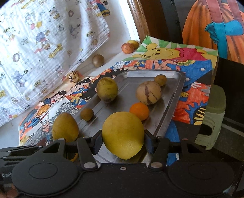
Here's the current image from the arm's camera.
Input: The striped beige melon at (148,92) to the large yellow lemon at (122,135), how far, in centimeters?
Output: About 11.2 cm apart.
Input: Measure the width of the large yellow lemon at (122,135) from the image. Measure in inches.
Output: Roughly 1.8 in.
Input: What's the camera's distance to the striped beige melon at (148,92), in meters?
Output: Approximately 0.197 m.
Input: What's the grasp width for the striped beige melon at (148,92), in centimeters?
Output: roughly 4.9 cm
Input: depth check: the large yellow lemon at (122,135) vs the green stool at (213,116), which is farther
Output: the green stool
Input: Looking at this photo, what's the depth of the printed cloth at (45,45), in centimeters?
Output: Somewhere near 32.2 cm.
